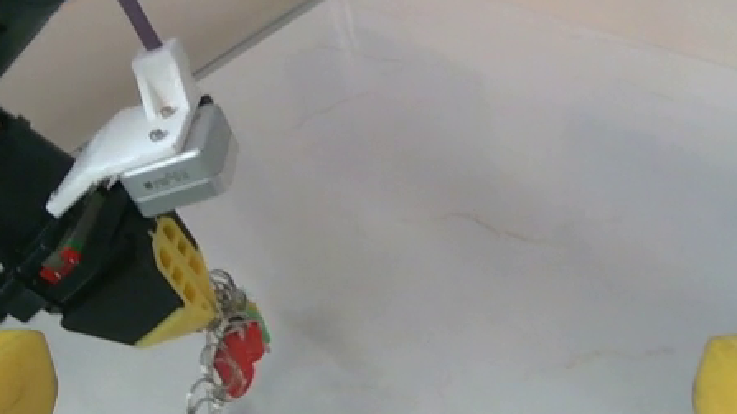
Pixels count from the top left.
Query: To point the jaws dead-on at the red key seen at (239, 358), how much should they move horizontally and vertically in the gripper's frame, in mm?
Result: It's 72 mm to the left and 201 mm down.
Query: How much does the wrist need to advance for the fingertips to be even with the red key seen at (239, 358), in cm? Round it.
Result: Around 19 cm forward.
